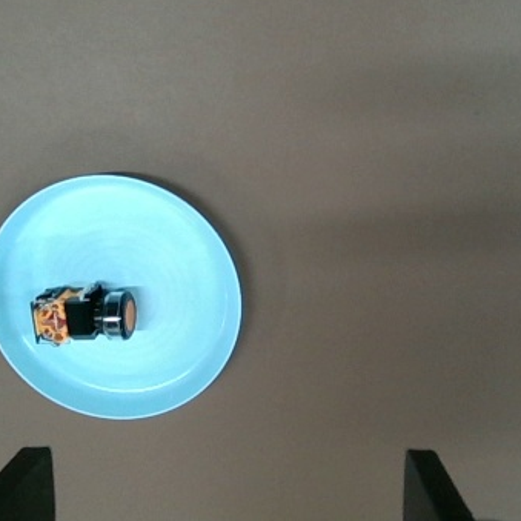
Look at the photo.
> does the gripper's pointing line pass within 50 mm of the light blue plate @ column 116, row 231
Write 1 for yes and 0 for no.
0
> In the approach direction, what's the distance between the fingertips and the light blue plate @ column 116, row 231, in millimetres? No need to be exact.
The fingertips would come level with the light blue plate @ column 116, row 231 after a forward move of 265 mm.
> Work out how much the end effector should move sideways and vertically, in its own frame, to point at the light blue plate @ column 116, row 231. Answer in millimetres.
Aligning the claw with the light blue plate @ column 116, row 231 in the tool frame takes 97 mm to the left and 58 mm up.
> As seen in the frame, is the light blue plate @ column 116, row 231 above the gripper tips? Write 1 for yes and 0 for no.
1.
